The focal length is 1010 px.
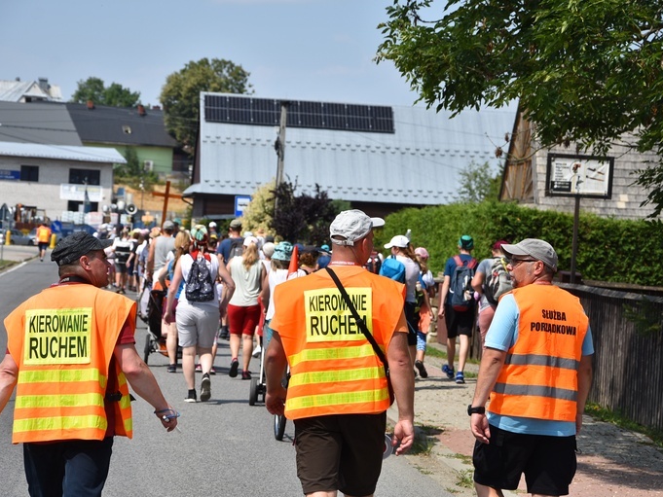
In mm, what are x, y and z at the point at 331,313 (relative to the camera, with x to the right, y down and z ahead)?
(0, 303, 4715)

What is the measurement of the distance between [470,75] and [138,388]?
5.94 meters

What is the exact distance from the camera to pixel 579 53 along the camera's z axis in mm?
7970

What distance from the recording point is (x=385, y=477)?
320 inches

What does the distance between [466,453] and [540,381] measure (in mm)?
3928

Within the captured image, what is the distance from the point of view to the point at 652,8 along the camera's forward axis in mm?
8436

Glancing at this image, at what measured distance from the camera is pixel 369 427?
4.69 meters

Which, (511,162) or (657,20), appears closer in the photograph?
(657,20)

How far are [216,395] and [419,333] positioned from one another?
304 cm

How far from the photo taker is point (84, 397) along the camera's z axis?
14.5ft

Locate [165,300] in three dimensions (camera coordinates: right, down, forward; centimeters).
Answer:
(-244, 76, 1491)

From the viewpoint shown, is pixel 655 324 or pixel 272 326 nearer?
pixel 272 326

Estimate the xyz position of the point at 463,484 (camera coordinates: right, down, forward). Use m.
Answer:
(1.02, 1.82, 7.80)

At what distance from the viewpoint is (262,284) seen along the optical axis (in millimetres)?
12642

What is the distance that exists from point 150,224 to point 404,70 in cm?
4646

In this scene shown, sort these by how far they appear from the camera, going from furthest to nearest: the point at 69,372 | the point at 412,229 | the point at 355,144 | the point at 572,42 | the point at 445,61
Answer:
the point at 355,144 → the point at 412,229 → the point at 445,61 → the point at 572,42 → the point at 69,372

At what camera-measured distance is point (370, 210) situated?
51109 mm

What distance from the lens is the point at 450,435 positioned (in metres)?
9.79

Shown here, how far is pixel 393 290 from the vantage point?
4794 mm

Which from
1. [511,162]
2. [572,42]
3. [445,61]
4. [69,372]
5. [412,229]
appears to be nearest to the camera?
[69,372]

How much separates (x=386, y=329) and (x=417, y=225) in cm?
2157

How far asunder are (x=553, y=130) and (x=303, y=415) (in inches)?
228

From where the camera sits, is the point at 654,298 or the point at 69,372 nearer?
the point at 69,372
